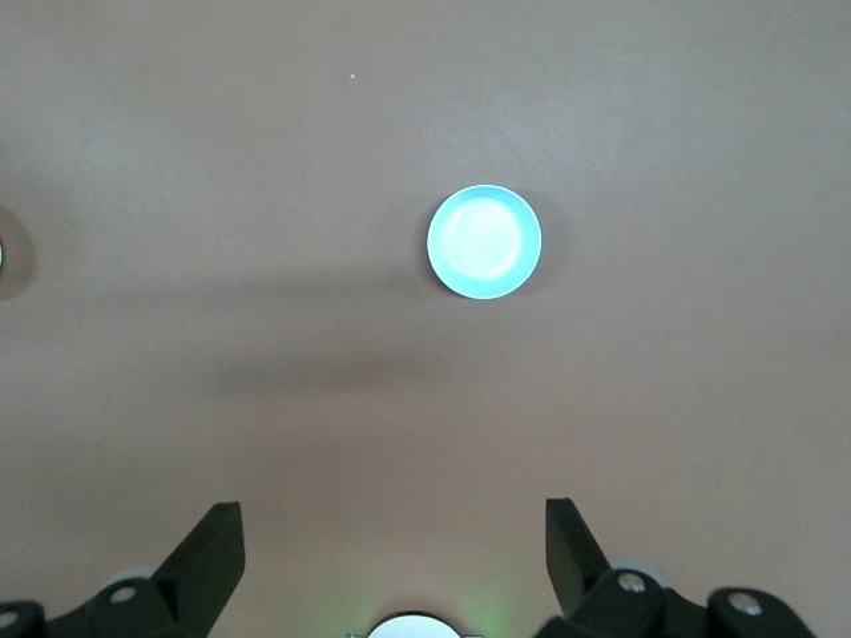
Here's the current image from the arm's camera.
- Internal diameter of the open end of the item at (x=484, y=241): 4.5in
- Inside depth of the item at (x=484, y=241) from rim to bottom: 0.7in
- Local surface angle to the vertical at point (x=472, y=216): 85°
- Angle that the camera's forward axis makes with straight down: 14°
